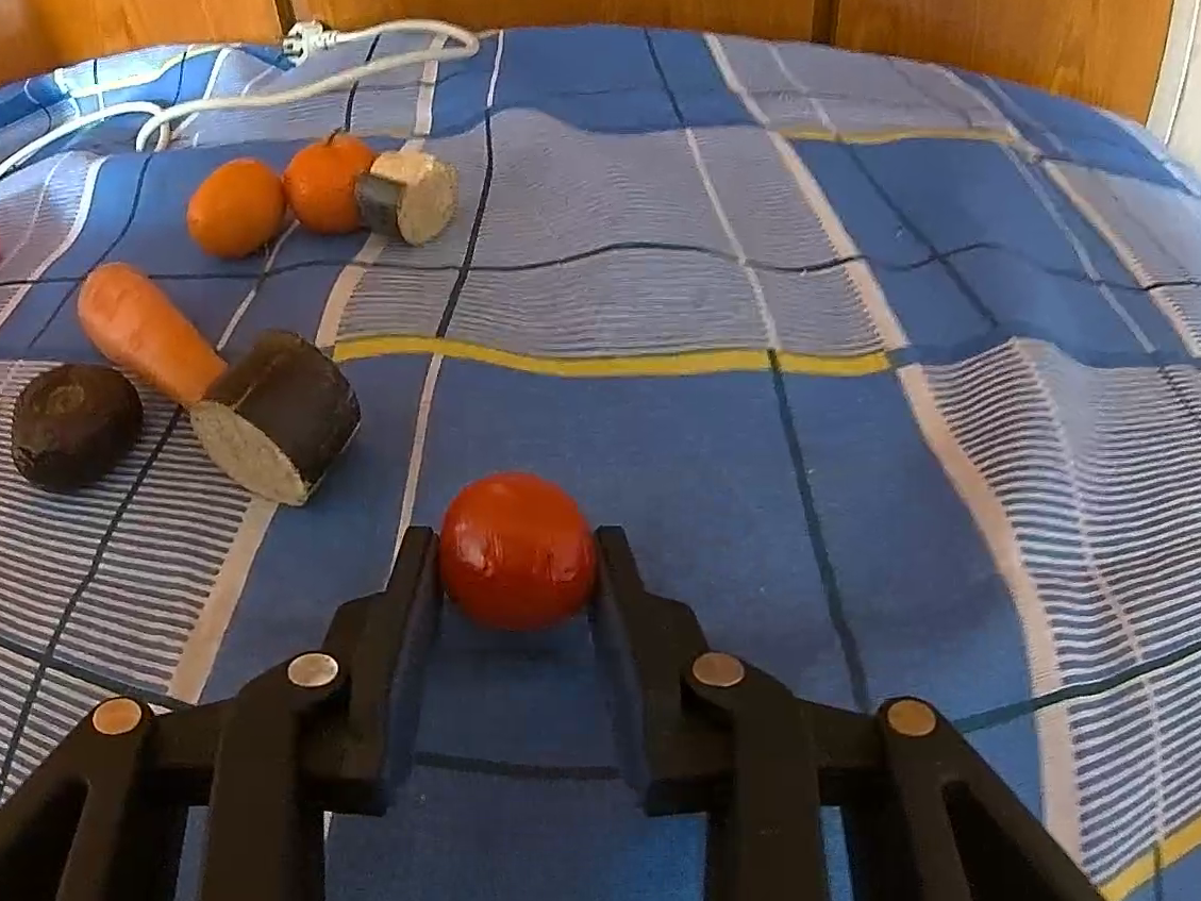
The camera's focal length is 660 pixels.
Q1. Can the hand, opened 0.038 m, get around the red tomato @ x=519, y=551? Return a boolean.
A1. true

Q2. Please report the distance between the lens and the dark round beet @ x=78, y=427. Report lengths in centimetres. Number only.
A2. 14.7

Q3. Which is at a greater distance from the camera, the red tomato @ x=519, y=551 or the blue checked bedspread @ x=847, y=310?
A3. blue checked bedspread

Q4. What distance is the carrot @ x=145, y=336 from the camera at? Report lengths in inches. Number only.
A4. 6.6

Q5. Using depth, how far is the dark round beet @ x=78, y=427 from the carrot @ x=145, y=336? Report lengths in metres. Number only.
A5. 0.034

